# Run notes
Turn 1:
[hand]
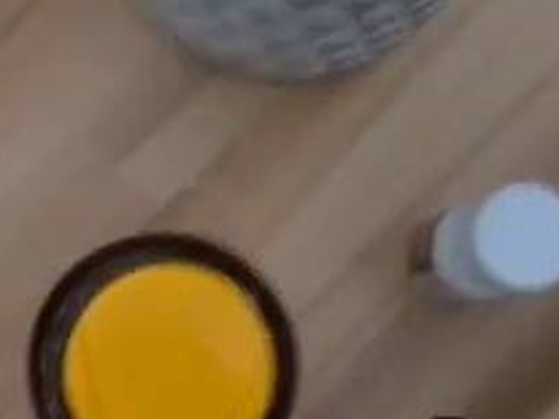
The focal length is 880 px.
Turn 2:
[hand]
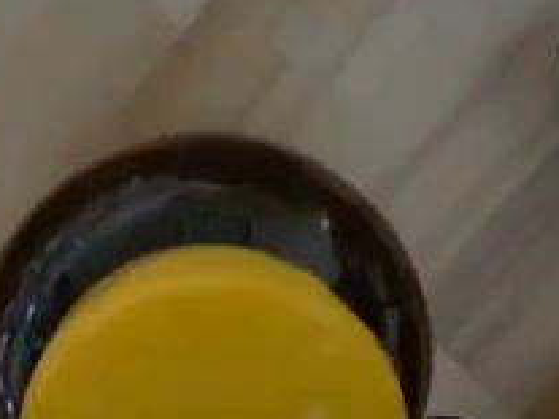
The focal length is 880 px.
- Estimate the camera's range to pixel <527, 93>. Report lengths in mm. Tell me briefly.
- 239 millimetres, roughly.
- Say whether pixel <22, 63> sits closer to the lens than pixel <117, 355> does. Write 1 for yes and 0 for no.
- 0
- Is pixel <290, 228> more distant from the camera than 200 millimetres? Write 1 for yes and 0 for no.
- 0
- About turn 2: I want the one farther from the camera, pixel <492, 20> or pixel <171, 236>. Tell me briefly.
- Pixel <492, 20> is more distant.
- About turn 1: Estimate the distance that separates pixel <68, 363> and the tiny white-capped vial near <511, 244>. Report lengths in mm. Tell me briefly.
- They're about 151 millimetres apart.
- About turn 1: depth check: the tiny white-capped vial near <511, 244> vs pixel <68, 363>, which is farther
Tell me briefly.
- the tiny white-capped vial near <511, 244>
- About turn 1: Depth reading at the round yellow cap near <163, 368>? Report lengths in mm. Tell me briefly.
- Somewhere near 190 millimetres.
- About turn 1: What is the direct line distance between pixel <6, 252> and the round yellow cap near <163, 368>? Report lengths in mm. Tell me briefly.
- Straight line: 151 millimetres.
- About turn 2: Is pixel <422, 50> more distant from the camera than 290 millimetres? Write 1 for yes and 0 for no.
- 0
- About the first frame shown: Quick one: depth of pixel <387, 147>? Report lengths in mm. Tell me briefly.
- Looks like 352 millimetres.
